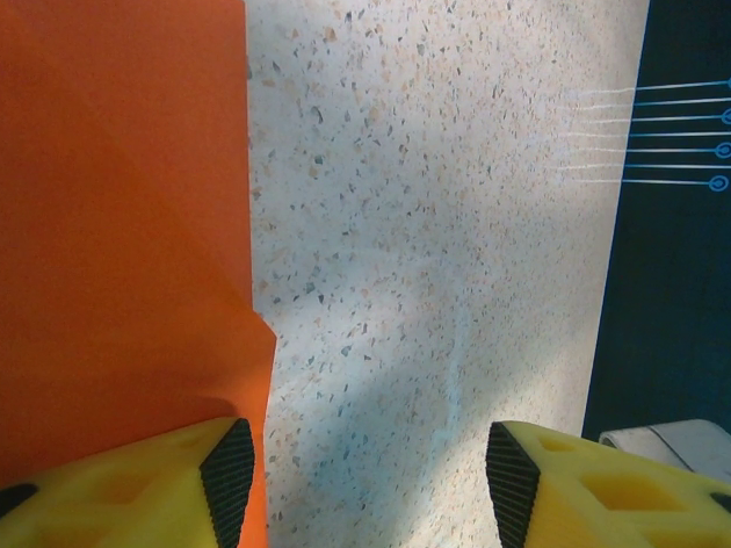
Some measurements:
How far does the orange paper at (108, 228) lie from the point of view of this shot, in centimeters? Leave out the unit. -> 7.1
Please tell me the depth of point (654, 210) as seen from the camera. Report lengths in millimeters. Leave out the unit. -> 553
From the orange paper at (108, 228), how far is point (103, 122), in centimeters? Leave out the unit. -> 1.6
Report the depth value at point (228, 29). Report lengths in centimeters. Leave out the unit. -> 8.5
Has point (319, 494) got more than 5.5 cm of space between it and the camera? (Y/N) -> Y
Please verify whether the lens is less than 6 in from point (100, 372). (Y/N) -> Y
